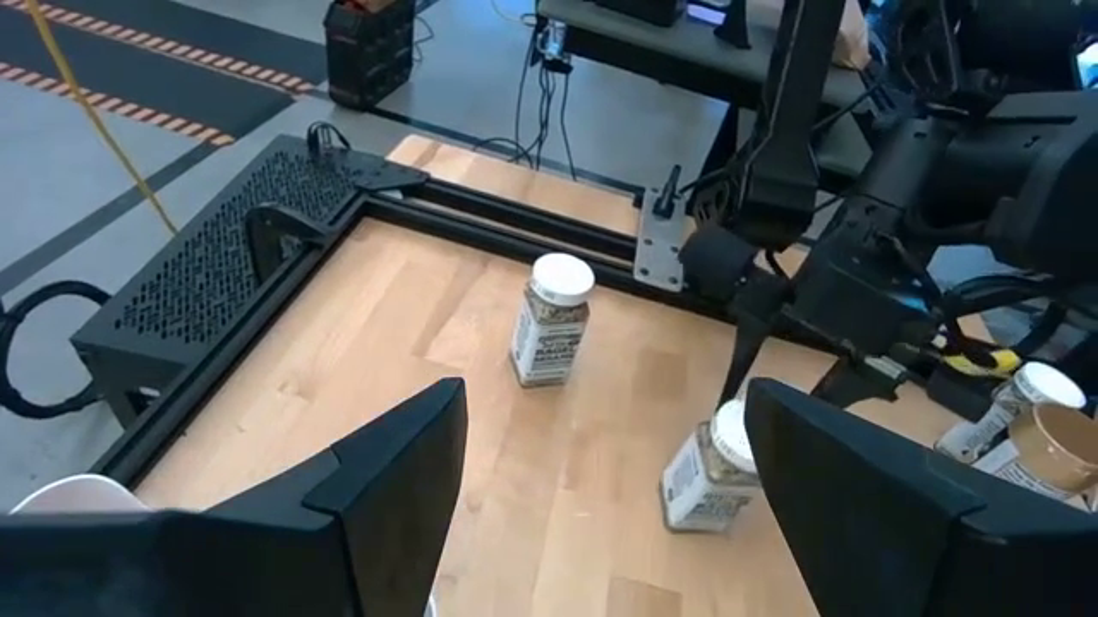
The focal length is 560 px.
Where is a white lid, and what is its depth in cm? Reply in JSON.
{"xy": [561, 281], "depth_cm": 39.6}
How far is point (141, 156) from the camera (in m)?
1.761
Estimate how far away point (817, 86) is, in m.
0.456
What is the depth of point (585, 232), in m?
0.596
